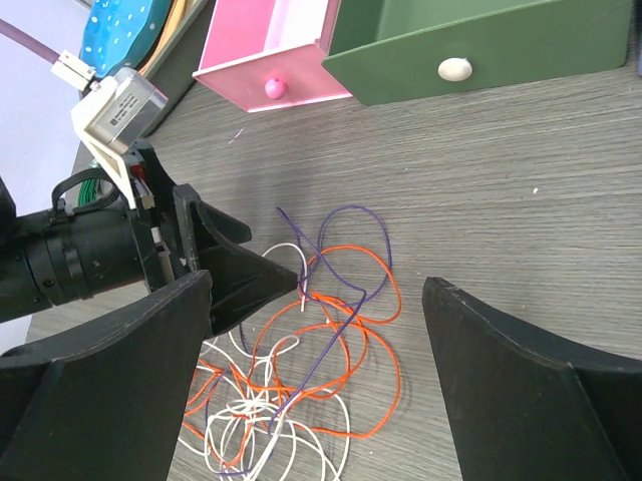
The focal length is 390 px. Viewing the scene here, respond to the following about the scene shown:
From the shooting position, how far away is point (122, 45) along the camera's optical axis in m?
0.52

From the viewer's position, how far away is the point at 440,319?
12.9 cm

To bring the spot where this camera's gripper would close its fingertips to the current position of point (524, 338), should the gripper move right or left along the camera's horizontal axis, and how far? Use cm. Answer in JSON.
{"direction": "right", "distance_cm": 4.7}

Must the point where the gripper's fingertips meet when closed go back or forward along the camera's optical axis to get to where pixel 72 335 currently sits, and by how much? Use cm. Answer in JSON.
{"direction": "back", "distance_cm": 6.3}

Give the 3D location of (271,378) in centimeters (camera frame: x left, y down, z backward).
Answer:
(4.3, 11.6, -32.8)

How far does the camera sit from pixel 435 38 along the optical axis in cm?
23.9

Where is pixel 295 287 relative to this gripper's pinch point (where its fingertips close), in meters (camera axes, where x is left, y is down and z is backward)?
(0.018, 0.018, -0.150)

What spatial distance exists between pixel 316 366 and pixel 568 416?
0.26 m

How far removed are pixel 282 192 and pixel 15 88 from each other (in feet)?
2.02

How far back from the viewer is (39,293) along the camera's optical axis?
0.22 m

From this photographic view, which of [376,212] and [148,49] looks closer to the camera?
[376,212]

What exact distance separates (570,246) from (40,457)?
0.25 metres

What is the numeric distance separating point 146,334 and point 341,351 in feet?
0.71

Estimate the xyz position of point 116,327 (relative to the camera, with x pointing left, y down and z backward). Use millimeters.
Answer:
(48, 20, -91)

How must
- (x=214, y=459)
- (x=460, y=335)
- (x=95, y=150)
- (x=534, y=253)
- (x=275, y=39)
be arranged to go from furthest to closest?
(x=275, y=39) → (x=214, y=459) → (x=534, y=253) → (x=95, y=150) → (x=460, y=335)

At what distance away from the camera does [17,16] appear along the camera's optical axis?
0.67 m

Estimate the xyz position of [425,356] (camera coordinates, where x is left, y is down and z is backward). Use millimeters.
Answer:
(-68, 77, -259)

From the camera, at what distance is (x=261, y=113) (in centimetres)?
41.7

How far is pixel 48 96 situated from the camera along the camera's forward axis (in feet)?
2.33

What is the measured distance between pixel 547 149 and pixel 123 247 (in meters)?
0.27

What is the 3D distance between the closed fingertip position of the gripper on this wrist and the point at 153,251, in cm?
13.0

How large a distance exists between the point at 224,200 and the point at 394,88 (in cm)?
21.2

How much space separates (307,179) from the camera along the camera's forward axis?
1.170 feet

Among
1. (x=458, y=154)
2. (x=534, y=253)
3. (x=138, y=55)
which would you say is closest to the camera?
(x=534, y=253)

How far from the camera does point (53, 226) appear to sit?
0.741ft

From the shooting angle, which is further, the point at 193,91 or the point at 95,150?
the point at 193,91

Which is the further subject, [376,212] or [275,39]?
[275,39]
